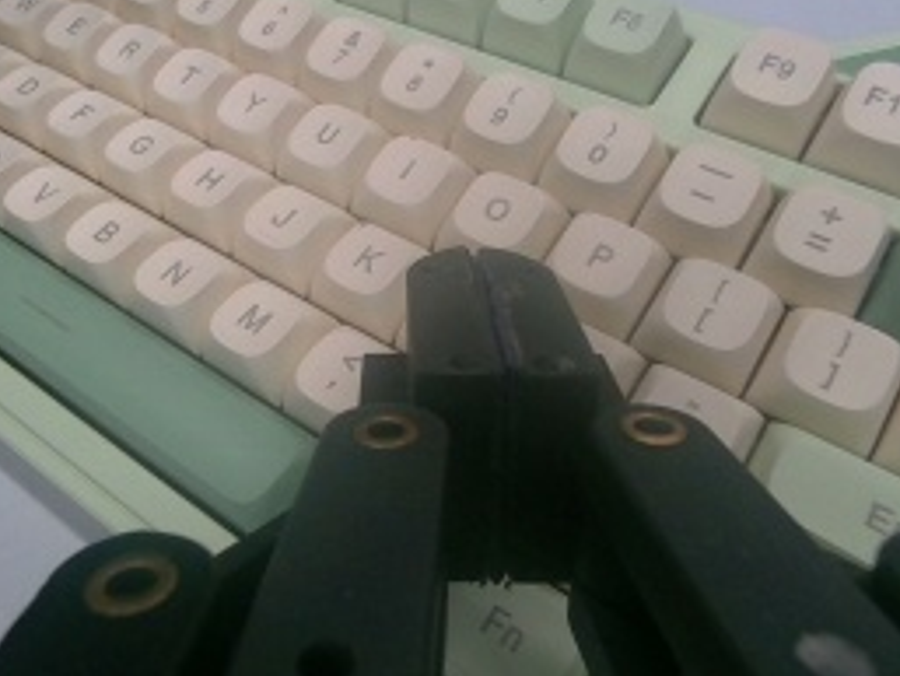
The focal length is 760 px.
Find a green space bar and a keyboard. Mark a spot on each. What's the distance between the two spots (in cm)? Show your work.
Green space bar: at (215, 443), depth ≈ 11.7 cm
Keyboard: at (113, 141), depth ≈ 15.2 cm
Gap in the image plane ≈ 6.2 cm
Depth gap = 15.2 - 11.7 = 3.5 cm
Total distance = √(gap in the image plane² + depth gap²) = √(6.2² + 3.5²) = 7.1 cm
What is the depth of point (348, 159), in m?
0.140
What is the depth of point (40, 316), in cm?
13.2
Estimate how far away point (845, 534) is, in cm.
9.6
